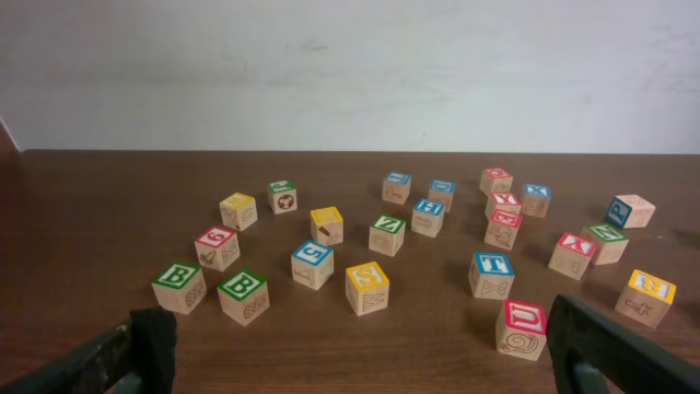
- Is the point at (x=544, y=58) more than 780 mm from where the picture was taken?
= no
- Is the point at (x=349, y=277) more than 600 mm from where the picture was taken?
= no
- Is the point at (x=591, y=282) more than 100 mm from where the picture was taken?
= yes
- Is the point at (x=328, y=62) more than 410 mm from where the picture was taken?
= yes
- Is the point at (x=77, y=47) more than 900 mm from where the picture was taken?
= no
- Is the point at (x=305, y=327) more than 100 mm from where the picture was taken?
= yes
